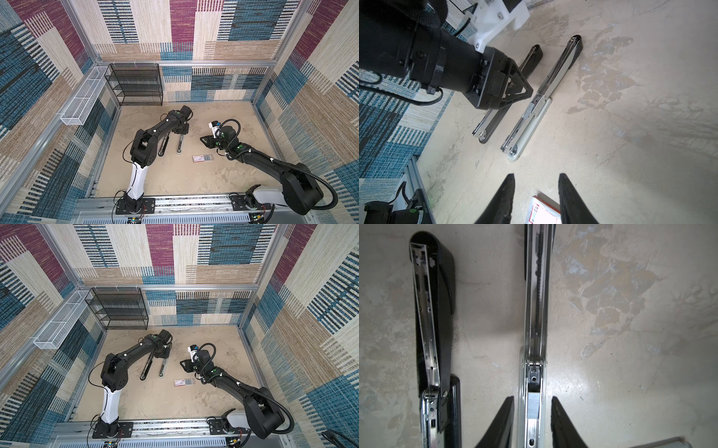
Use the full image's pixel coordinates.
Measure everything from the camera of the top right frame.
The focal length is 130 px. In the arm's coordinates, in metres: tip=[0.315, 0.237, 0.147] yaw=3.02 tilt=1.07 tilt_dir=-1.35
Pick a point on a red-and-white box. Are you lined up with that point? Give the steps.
Red-and-white box: at (543, 213)
Going straight down, the gripper lands at: (580, 183)
Error right in the image: about -0.059 m
Error up in the image: about -0.037 m
Image right, in the arm's axes = (cos(yaw), sin(yaw)) = (cos(3.02), sin(3.02)) = (-0.993, 0.121)
Image up, in the arm's axes = (-sin(yaw), cos(yaw)) = (-0.121, -0.993)
Move = error right * image right + error up * image up = -0.059 * (-0.993, 0.121) + (-0.037) * (-0.121, -0.993) = (0.063, 0.030) m
New position = tip + move = (0.315, 0.237) + (0.063, 0.030) = (0.378, 0.267) m
Length of the move = sqrt(0.063^2 + 0.030^2) = 0.070 m
Lined up (within 0.02 m)? 0.070 >= 0.02, so no
